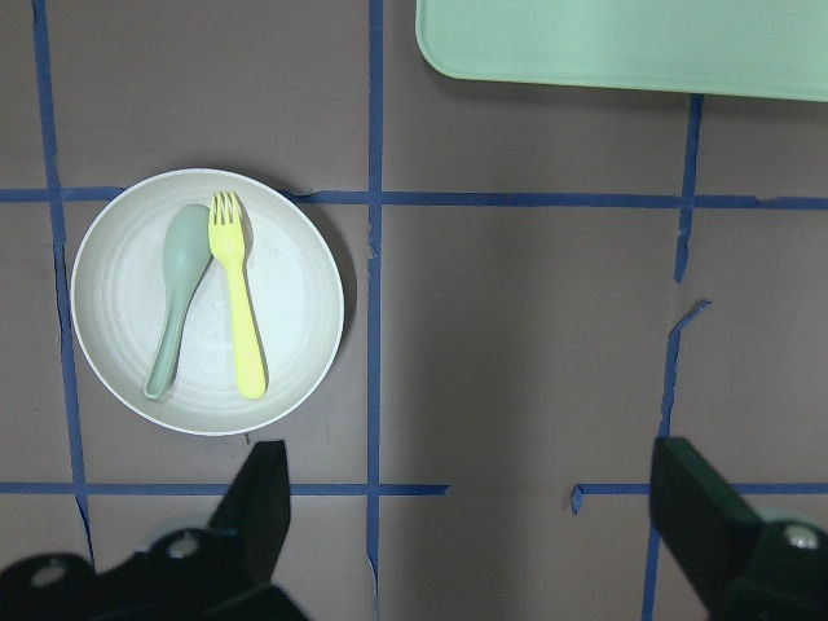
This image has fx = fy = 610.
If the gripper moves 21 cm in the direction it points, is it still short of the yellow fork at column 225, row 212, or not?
yes
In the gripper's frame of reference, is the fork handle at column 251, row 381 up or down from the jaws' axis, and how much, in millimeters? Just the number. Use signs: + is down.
80
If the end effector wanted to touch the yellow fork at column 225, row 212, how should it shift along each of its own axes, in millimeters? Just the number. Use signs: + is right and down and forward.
[-163, -48, 295]
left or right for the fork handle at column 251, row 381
left
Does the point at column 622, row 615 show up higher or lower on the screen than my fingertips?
lower
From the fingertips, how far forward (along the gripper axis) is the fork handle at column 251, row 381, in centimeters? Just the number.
29.5
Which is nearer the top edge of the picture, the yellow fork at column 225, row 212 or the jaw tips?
the yellow fork at column 225, row 212
